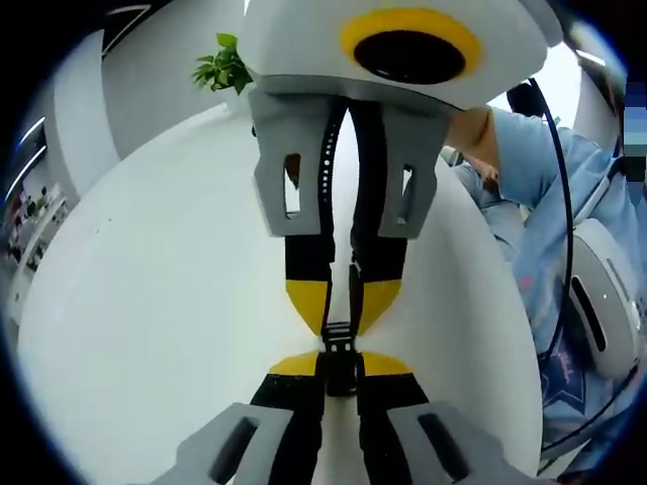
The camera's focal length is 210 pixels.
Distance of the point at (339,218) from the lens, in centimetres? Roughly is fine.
21 cm.

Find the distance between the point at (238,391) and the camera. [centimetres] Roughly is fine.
10 cm.

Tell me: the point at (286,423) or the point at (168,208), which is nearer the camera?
The point at (286,423).

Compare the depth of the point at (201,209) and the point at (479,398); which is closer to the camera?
The point at (479,398).

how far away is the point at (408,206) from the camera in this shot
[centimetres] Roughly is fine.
9 cm.

